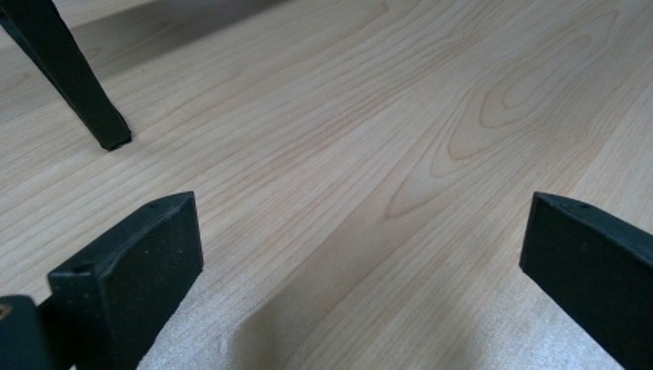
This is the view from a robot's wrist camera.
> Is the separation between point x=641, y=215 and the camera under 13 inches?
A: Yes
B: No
A
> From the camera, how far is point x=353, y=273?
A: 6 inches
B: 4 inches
A
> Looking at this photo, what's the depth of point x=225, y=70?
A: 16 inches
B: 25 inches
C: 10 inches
C
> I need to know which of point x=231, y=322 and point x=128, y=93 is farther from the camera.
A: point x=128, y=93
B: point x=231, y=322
A
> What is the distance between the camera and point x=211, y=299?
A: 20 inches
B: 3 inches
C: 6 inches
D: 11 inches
C
